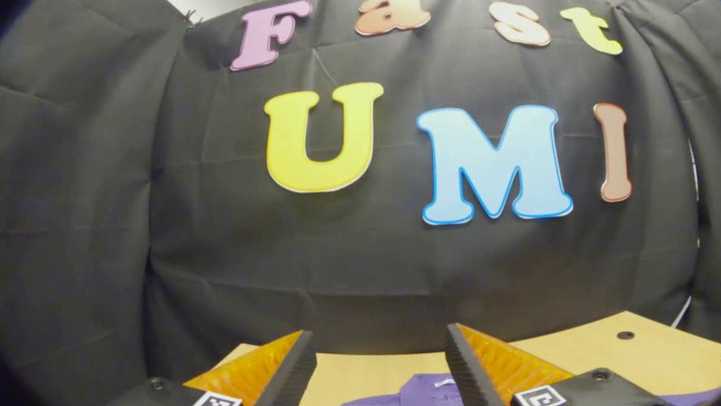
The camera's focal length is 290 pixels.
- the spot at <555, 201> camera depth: 24 in
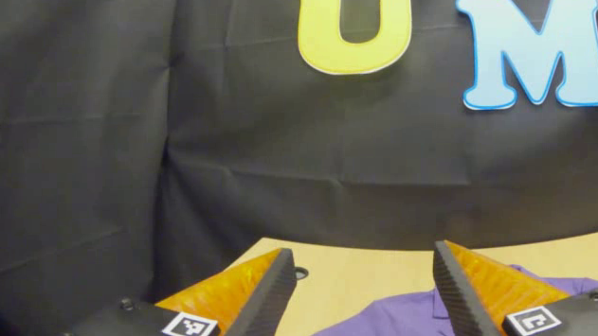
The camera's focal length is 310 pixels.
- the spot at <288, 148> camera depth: 33 in
